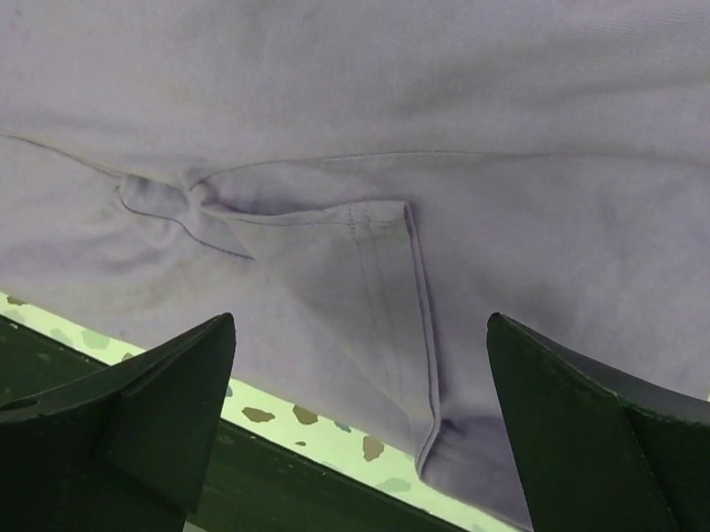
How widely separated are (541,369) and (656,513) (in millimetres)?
40

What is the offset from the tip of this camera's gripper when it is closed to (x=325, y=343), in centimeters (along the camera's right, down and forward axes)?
(-1.7, 1.6, 5.9)

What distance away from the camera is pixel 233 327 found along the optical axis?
0.150 meters

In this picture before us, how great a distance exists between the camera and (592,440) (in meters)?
0.081

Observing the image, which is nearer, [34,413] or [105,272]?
[34,413]

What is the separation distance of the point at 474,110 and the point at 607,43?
0.042 metres

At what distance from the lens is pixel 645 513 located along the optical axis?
0.069 meters

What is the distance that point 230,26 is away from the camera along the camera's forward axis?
0.497ft

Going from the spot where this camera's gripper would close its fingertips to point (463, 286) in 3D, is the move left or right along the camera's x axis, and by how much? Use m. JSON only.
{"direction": "right", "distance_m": 0.042}

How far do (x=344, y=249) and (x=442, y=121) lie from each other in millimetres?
64

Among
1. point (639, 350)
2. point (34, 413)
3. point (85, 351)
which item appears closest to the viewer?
point (34, 413)

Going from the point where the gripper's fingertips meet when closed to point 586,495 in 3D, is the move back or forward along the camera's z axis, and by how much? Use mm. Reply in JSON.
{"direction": "back", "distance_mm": 66}

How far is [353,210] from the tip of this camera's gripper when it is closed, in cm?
4.9

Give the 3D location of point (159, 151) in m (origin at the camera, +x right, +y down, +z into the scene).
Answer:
(-0.085, -0.051, 0.181)

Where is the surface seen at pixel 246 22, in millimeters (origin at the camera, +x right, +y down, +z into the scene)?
(-41, -87, 150)

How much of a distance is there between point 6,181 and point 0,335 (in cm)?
11.0

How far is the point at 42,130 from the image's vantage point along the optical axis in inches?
7.47

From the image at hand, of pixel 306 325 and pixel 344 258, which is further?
pixel 306 325

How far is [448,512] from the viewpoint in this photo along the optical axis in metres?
0.245

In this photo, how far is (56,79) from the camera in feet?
0.579

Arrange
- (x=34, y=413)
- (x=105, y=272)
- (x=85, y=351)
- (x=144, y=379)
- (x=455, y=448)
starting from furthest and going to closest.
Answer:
(x=85, y=351), (x=105, y=272), (x=455, y=448), (x=144, y=379), (x=34, y=413)

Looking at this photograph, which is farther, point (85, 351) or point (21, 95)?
point (85, 351)

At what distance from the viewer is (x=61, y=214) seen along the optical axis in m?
0.209

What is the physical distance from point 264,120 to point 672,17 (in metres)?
0.133

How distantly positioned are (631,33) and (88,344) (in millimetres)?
290

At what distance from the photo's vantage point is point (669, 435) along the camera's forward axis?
0.200 ft

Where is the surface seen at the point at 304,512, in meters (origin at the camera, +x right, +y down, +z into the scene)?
(-0.037, 0.150, 0.270)
